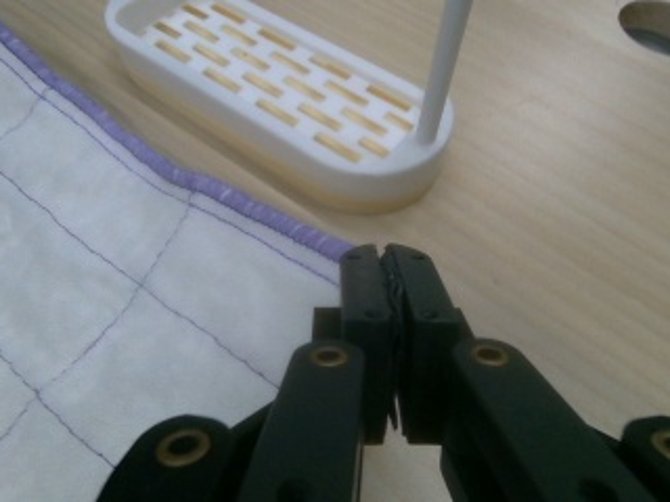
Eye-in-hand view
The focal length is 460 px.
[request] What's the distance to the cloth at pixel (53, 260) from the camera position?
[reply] 7in
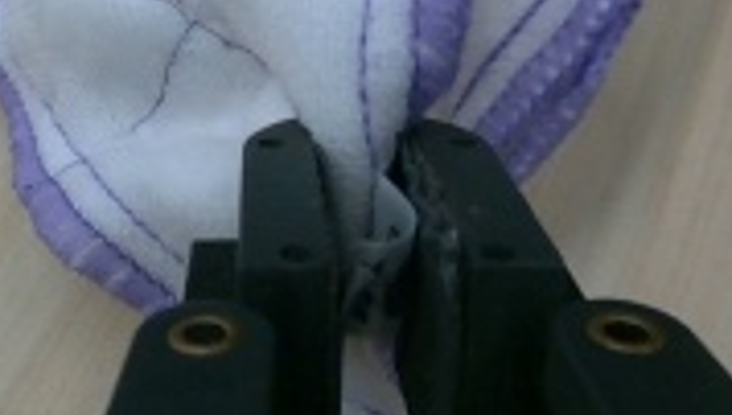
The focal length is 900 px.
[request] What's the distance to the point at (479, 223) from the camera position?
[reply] 3in
